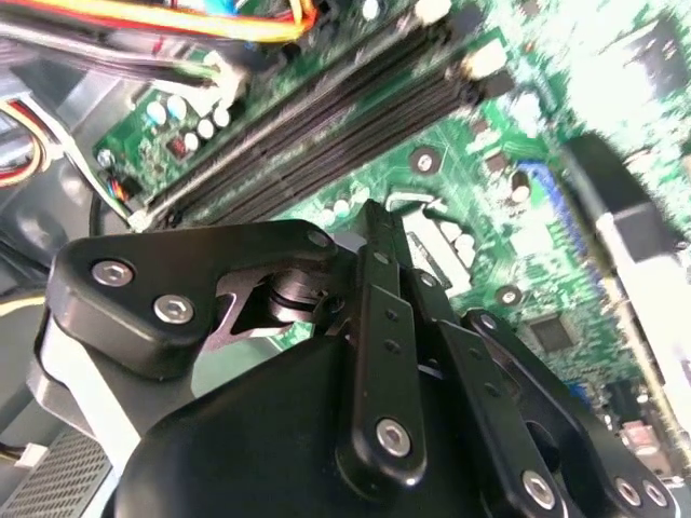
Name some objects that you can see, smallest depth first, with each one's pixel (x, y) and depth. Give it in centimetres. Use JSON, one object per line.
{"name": "black cable bundle", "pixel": [71, 44], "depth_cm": 10.6}
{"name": "yellow cable", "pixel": [243, 28], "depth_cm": 10.8}
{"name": "green motherboard", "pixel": [493, 174], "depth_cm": 16.0}
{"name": "yellow cable", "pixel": [38, 134], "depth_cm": 16.5}
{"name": "yellow cable", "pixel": [29, 169], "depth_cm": 16.9}
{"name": "black cable bundle", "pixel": [95, 220], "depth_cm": 22.7}

